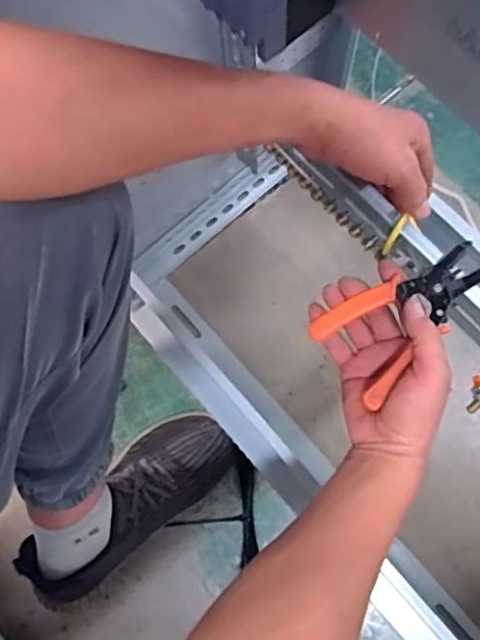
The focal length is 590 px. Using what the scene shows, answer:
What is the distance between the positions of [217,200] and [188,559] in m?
0.468

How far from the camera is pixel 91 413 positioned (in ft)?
1.596

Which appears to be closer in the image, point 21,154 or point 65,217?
point 21,154

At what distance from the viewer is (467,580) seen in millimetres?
727

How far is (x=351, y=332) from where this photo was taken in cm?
53.5

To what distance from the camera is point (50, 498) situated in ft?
1.770

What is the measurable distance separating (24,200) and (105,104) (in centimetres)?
7.1

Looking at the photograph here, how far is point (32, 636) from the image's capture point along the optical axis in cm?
74.3

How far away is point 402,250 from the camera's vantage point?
1.749 feet

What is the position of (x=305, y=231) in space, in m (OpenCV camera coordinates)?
(0.091, -0.125, 0.813)

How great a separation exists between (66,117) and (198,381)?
371 mm

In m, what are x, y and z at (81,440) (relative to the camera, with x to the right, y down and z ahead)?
(-0.131, 0.098, 0.499)

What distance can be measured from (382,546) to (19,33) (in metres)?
0.383

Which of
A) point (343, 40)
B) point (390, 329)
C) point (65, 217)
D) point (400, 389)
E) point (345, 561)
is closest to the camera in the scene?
point (65, 217)

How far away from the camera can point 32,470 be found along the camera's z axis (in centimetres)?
52.3

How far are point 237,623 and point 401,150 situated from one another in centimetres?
32.8

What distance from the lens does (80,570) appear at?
25.51 inches

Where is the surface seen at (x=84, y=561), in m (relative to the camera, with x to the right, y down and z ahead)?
(-0.163, 0.251, 0.642)

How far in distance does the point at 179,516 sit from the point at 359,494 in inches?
14.45

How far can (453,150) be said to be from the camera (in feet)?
2.717

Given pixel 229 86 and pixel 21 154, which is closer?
pixel 21 154

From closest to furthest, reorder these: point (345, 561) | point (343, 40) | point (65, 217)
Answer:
point (65, 217), point (345, 561), point (343, 40)

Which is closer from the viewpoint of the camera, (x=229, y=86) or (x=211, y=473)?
(x=229, y=86)
